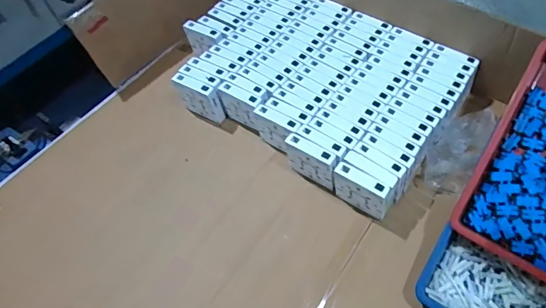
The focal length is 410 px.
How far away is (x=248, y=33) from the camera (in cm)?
79.8

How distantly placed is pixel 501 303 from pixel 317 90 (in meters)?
0.416

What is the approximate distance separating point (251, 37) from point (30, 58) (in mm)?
989

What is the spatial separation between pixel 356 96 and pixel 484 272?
325 mm

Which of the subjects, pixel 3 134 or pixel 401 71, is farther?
pixel 3 134

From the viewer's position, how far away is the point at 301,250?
65.8cm

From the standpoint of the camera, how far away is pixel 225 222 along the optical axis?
2.385ft

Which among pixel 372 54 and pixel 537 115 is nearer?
pixel 537 115

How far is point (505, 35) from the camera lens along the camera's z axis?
0.589m

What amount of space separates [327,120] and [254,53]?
210 mm

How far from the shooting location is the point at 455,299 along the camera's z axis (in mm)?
545

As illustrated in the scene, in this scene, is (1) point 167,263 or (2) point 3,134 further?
(2) point 3,134

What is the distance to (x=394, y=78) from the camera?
67.6 centimetres

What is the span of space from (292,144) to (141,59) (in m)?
0.513

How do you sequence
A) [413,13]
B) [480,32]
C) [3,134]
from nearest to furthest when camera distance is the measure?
[480,32] < [413,13] < [3,134]

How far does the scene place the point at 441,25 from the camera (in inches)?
27.10

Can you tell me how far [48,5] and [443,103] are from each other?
1467 millimetres

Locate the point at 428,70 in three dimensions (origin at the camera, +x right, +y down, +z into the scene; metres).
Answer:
(0.268, -0.144, 0.672)

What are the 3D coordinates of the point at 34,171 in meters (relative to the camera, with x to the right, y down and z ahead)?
(-0.422, 0.028, 0.811)

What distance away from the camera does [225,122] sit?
2.631 ft

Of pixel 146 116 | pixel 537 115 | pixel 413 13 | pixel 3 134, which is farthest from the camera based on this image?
pixel 3 134

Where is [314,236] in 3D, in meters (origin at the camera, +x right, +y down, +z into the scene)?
(0.068, 0.130, 0.663)

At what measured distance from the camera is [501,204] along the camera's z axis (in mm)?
541
